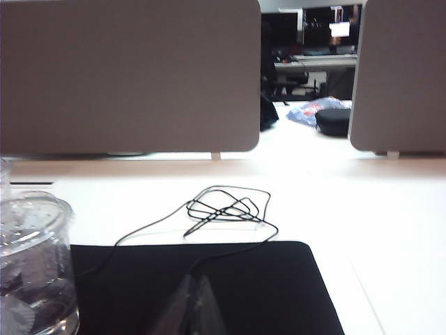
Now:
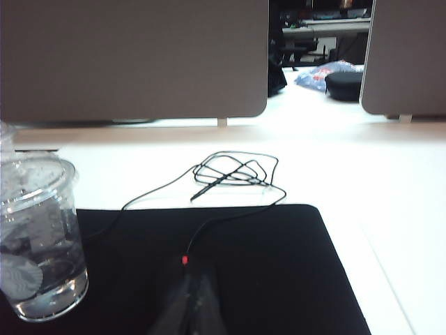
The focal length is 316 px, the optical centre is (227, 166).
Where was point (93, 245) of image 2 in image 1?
[84, 283]
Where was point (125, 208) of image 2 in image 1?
[118, 244]
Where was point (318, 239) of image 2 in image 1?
[310, 277]
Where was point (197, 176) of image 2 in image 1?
[190, 212]
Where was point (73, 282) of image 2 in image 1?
[64, 322]
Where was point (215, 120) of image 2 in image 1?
[209, 154]
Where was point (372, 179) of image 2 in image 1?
[362, 215]
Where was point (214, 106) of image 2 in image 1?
[209, 140]
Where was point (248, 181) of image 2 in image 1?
[241, 217]
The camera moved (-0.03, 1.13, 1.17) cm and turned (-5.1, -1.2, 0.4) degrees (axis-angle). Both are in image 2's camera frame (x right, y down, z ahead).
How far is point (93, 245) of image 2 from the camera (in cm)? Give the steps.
In image 1: (84, 283)
Lens distortion: small
Without the rotation = (84, 283) rotated by (5.1, 1.2, -0.4) degrees = (96, 252)
Disparity in y = 252 - 245 = 7 px, too small to triangulate
Estimated depth ≈ 36.0 cm
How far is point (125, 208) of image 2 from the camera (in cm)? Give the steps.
In image 1: (118, 244)
Lens distortion: small
Without the rotation = (118, 244) rotated by (5.1, 1.2, -0.4) degrees = (128, 215)
Disparity in y = 215 - 208 = 7 px, too small to triangulate
Estimated depth ≈ 43.3 cm
